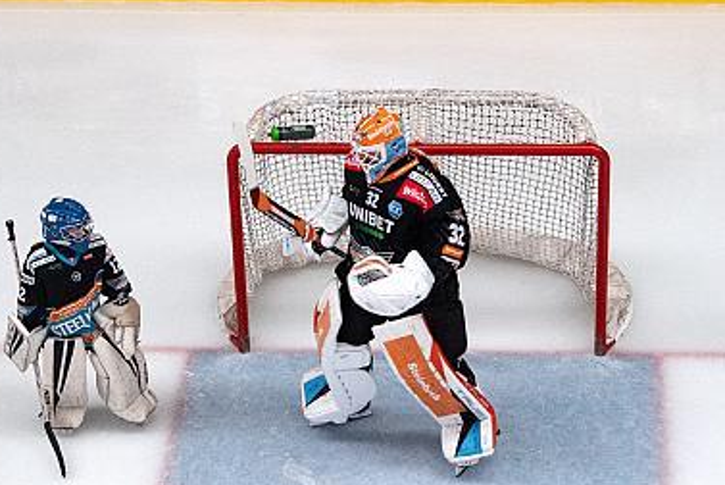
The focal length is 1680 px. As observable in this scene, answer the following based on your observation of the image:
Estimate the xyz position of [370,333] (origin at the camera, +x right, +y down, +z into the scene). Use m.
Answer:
(0.03, 0.33, 6.04)

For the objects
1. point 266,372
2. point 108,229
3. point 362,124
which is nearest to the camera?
point 362,124

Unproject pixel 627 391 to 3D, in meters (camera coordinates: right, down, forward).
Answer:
(1.05, 0.59, 6.60)

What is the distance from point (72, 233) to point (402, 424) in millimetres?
1504

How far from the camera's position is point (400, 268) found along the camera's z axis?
5.63 m

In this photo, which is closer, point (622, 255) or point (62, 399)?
point (62, 399)

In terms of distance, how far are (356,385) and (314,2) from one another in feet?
16.4

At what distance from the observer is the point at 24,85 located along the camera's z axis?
976cm

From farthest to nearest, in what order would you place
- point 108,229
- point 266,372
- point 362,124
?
point 108,229 > point 266,372 > point 362,124

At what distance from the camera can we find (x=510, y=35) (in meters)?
10.3

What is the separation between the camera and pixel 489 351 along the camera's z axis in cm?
693

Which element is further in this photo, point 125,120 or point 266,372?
point 125,120

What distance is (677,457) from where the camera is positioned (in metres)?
6.17

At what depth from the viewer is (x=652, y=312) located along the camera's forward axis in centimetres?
720

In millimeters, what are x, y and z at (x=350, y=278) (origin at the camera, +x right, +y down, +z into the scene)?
(-40, 123, 5775)

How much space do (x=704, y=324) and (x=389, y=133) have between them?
2.08 meters

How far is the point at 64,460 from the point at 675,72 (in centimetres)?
487

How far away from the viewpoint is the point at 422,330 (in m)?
5.82

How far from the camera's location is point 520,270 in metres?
7.53

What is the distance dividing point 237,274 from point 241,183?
38 cm

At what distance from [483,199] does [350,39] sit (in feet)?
8.91

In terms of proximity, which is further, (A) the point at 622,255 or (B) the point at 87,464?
(A) the point at 622,255

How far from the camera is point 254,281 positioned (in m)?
7.38
